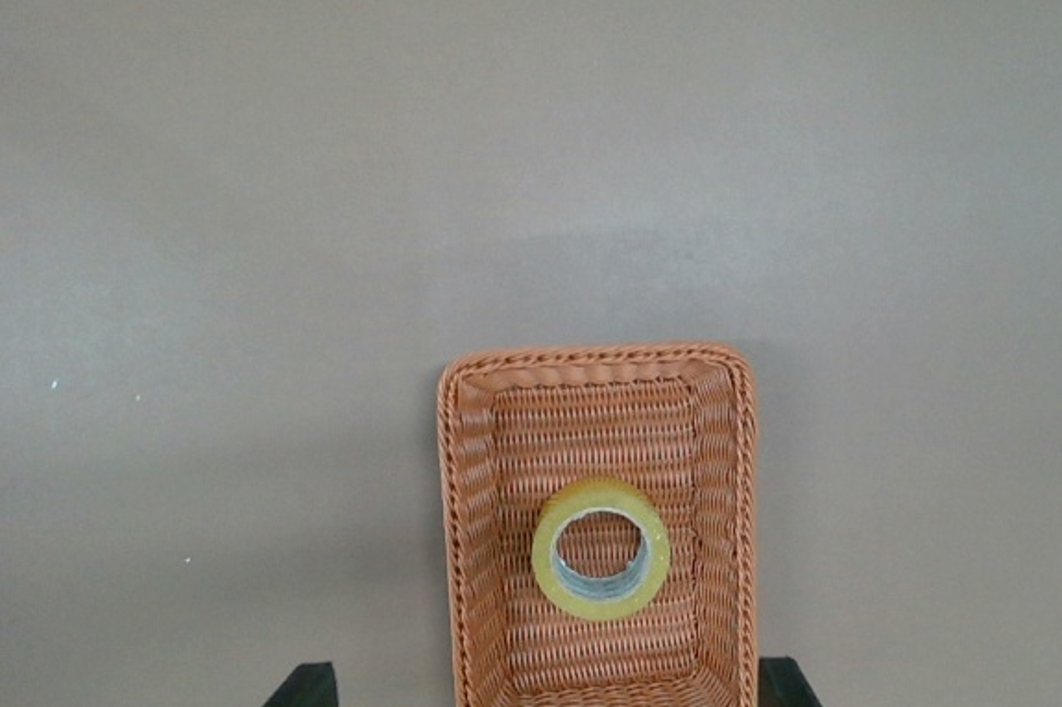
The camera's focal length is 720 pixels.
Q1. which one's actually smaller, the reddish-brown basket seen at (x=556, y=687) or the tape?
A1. The tape.

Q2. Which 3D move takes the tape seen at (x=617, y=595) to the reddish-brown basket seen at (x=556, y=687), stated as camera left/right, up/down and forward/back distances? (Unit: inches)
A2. 2.1 inches left, 3.8 inches down and 1.9 inches forward.

